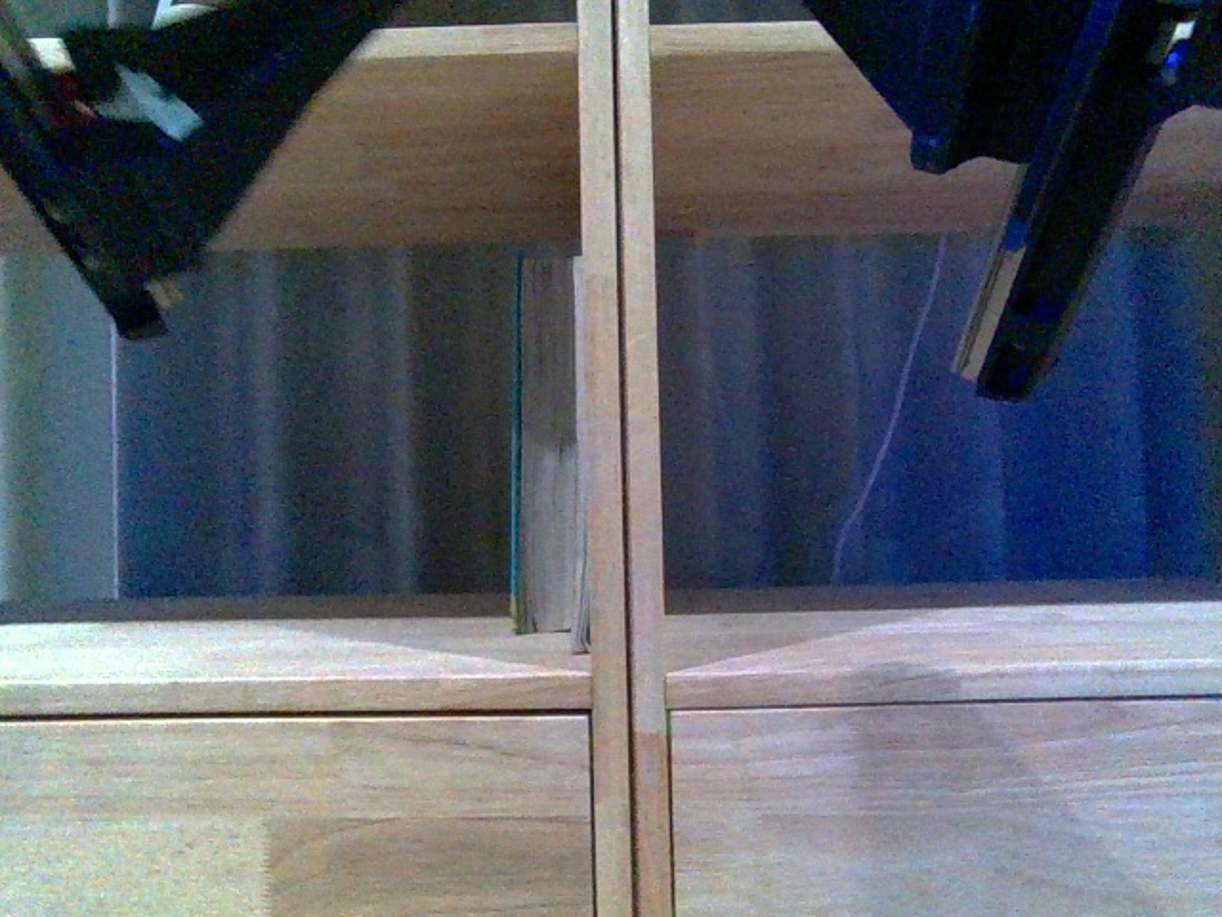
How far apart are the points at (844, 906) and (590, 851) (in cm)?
14.2
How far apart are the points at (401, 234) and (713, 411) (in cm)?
37.7
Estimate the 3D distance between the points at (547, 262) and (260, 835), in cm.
37.2
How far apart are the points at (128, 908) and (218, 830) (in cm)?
6.1
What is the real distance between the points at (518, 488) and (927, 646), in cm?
26.5
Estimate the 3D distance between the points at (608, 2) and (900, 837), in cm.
46.8
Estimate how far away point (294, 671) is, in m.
0.400
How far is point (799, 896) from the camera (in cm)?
38.7
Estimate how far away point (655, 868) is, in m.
0.389
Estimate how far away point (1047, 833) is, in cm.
38.4
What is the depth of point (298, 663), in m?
0.408
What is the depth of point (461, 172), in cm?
56.3
